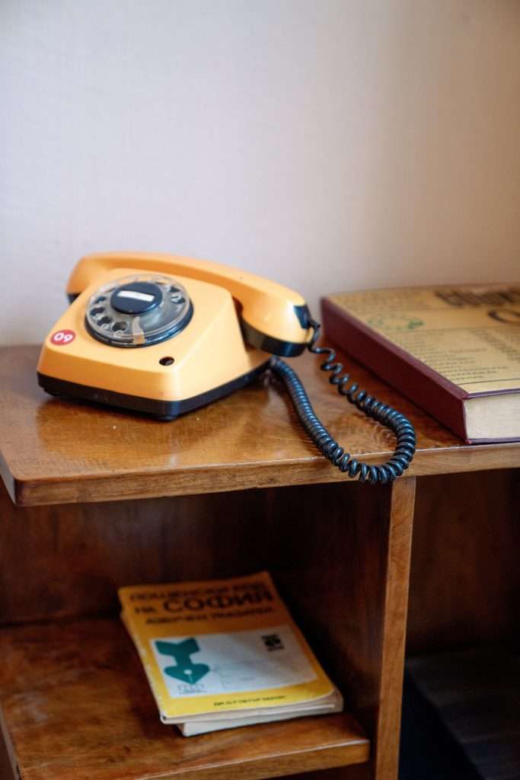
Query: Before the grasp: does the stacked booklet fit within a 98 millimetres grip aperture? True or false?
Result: false
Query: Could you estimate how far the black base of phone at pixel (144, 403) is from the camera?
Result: 1136 millimetres
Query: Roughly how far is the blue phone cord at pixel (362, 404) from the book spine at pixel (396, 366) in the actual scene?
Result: 60 millimetres
